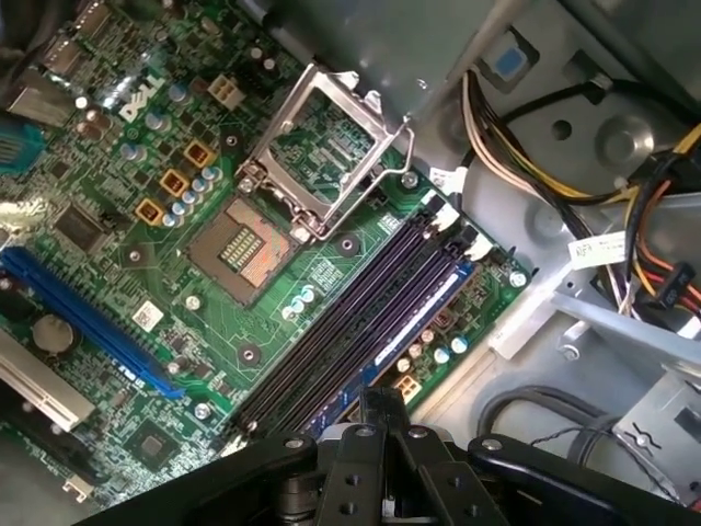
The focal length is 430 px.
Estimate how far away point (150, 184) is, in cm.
21.2
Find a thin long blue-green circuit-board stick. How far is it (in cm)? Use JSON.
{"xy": [422, 318], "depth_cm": 18.6}
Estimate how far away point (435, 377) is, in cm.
22.0
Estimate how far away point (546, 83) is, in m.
0.21
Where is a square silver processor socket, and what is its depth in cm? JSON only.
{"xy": [246, 236], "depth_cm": 21.3}
